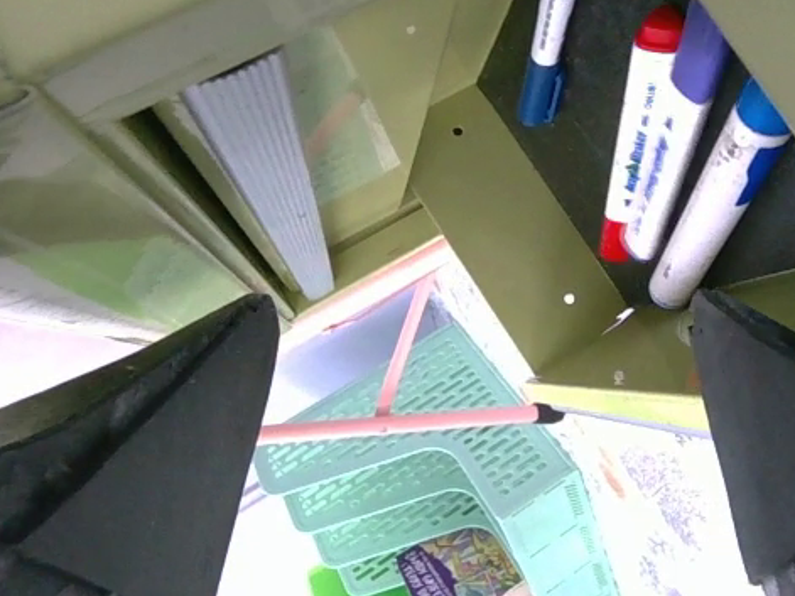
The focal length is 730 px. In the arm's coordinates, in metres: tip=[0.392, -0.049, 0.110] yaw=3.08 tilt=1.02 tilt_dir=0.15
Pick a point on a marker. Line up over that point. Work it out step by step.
Marker: at (755, 134)
Spot straight below the gripper: (753, 149)
Offset right in the picture ≈ -0.001 m
Offset up in the picture ≈ 0.005 m
Picture right, in the arm's axes = (cos(yaw), sin(yaw)) = (cos(3.08), sin(3.08)) = (-0.998, 0.062)
Picture up, in the arm's axes = (-sin(yaw), cos(yaw)) = (-0.062, -0.998)
Move = offset right × picture right + offset up × picture up = -0.001 × (-0.998, 0.062) + 0.005 × (-0.062, -0.998) = (0.001, -0.005) m
Target = tip + move = (0.392, -0.049) + (0.001, -0.005) = (0.393, -0.054) m
Distance to move = √(0.001² + (-0.005)²) = 0.005 m
Already lined up (within 0.02 m)? 0.005 < 0.02, so yes
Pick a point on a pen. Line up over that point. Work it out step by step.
Pen: at (655, 41)
Spot straight below the gripper: (753, 149)
Offset right in the picture ≈ -0.038 m
Offset up in the picture ≈ 0.001 m
Picture right, in the arm's axes = (cos(yaw), sin(yaw)) = (cos(3.08), sin(3.08)) = (-0.998, 0.062)
Picture up, in the arm's axes = (-sin(yaw), cos(yaw)) = (-0.062, -0.998)
Move = offset right × picture right + offset up × picture up = -0.038 × (-0.998, 0.062) + 0.001 × (-0.062, -0.998) = (0.038, -0.003) m
Target = tip + move = (0.392, -0.049) + (0.038, -0.003) = (0.430, -0.052) m
Distance to move = √(0.038² + (-0.003)²) = 0.038 m
Already lined up (within 0.02 m)? 0.038 ≥ 0.02, so no
